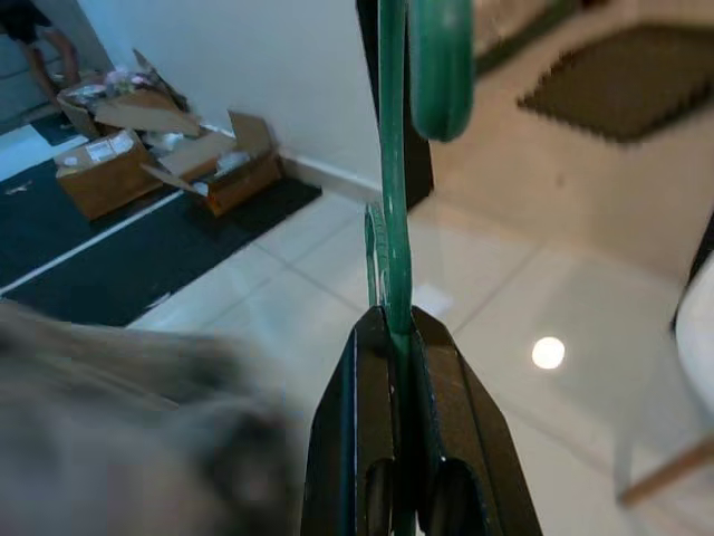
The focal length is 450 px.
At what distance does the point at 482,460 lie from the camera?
65mm

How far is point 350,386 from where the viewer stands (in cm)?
7.5

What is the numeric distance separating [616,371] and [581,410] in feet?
0.37

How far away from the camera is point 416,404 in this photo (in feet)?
0.25

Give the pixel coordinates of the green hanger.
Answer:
(393, 201)

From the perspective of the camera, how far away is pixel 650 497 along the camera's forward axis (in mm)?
768

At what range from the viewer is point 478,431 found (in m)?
0.07

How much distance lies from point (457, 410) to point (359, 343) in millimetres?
22

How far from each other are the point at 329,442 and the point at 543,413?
918 millimetres

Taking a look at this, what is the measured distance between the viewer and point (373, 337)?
0.09 meters

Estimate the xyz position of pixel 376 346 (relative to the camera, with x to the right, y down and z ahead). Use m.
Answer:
(0.004, 0.015, 0.083)

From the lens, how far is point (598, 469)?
798mm

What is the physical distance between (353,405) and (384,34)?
6.9 centimetres

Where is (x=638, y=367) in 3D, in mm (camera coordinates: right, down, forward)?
(559, 199, 892)

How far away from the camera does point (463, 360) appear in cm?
8.1
